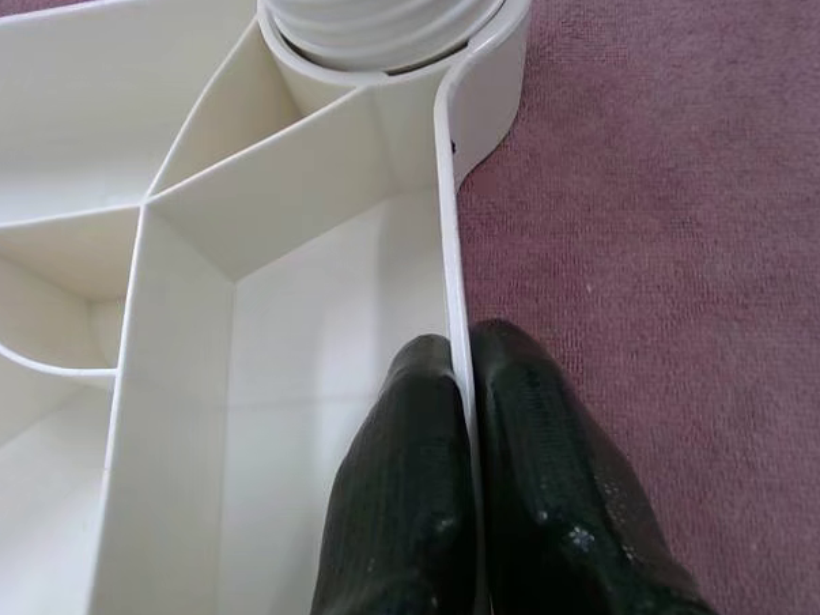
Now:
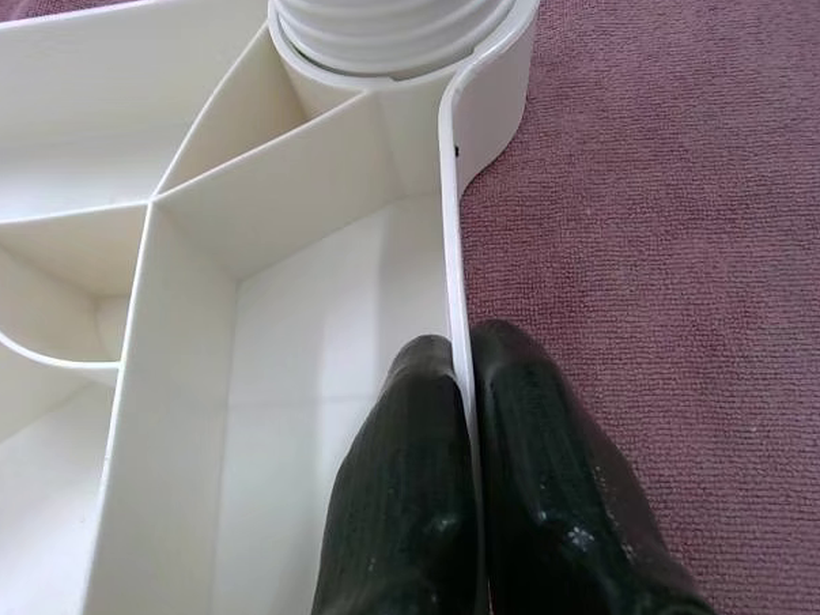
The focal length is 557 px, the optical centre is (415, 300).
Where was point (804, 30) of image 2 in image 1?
out of view
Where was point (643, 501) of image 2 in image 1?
on the gripper
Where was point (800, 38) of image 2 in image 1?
out of view
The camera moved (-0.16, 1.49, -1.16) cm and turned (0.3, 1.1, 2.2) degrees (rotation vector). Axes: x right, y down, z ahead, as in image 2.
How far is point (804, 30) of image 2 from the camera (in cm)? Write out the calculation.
In image 1: out of view, so can't triangulate
Depth ~ 14.7 cm
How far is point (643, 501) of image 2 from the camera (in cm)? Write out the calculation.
In image 1: it moves with the camera, so can't triangulate
Depth ~ 6.3 cm
